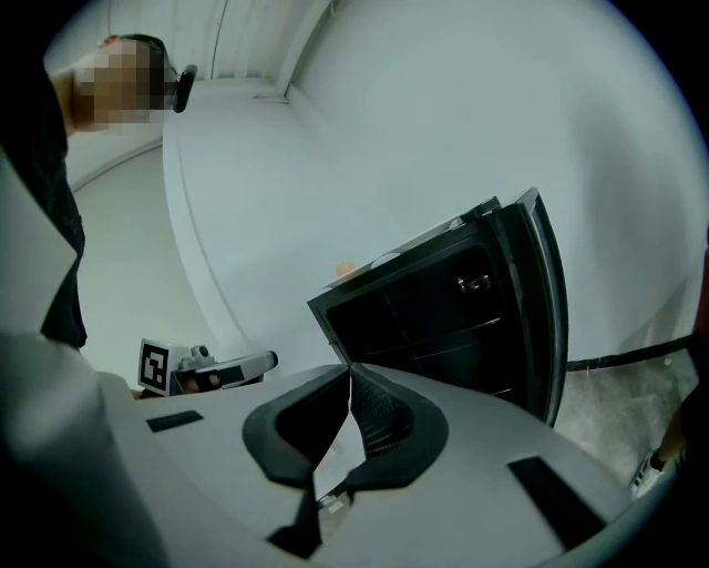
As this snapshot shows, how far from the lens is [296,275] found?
30.00 inches

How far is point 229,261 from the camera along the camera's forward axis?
616 millimetres

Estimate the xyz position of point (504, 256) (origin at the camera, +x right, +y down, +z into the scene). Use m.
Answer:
(0.184, -0.031, 0.160)

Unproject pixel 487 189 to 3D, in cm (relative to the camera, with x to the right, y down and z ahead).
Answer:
(57.8, -40.0, 54.4)

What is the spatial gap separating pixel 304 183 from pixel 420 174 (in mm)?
648

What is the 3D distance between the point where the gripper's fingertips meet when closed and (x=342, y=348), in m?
0.273

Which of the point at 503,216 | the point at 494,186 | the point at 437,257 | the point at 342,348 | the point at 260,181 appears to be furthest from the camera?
the point at 260,181

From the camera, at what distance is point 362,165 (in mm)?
893

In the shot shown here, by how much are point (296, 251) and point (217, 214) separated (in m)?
0.416

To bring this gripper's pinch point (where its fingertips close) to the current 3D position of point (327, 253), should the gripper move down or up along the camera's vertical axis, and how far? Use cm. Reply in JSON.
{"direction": "up", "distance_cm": 20.9}

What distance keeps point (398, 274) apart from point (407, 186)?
2.460ft

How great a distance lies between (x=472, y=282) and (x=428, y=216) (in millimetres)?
661

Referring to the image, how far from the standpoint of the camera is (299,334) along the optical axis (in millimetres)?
711

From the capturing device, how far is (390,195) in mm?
874

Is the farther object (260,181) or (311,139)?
(311,139)

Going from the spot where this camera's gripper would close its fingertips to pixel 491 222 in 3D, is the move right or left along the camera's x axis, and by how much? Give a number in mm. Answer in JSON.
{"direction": "right", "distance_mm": 171}

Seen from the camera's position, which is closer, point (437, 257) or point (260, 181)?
point (437, 257)

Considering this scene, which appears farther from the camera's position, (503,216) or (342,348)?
(342,348)

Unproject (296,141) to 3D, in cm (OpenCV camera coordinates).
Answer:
(-38.7, -97.1, 91.5)

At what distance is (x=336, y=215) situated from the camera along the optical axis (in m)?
0.956

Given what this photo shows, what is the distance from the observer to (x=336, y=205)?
972 millimetres

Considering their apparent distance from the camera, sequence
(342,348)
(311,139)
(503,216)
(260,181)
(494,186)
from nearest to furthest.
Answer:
(503,216) < (342,348) < (494,186) < (260,181) < (311,139)

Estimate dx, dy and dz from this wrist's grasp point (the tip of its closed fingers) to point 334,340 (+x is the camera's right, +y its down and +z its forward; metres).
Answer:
(-0.036, 0.076, 0.259)

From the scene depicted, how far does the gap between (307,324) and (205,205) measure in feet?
2.437

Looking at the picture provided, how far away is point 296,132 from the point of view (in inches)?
36.66

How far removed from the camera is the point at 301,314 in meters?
0.737

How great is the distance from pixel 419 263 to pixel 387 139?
2.903 ft
